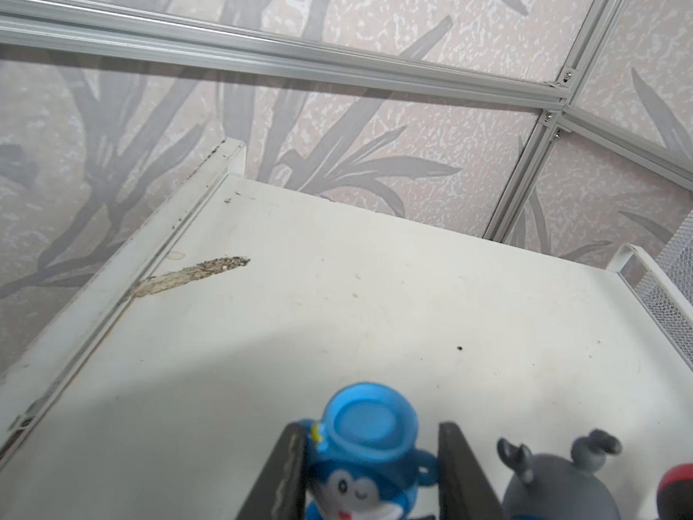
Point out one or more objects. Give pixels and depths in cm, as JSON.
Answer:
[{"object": "grey-headed toy", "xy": [560, 501], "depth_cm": 9.2}, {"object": "blue-headed toy", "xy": [366, 477], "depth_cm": 8.8}]

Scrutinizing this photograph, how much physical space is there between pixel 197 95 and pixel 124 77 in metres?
0.059

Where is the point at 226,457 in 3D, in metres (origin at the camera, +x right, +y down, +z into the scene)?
(-0.037, 0.057, 0.125)

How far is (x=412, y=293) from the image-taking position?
202 mm

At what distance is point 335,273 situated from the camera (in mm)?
200

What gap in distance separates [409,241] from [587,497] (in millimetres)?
163

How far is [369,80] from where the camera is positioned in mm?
396

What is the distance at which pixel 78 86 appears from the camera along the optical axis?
320 mm

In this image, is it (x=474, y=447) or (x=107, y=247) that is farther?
(x=107, y=247)

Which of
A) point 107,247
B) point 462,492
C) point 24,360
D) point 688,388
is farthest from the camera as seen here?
point 107,247

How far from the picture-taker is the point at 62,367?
11.3cm

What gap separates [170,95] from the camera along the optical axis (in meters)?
0.353

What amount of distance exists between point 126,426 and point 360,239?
14.1 centimetres

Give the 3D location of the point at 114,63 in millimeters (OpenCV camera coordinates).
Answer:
(-193, -155, 319)

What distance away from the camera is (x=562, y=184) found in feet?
2.059

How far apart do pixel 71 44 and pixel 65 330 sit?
252 mm

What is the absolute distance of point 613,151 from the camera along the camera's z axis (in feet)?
1.794

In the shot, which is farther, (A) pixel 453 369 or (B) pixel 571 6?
(B) pixel 571 6
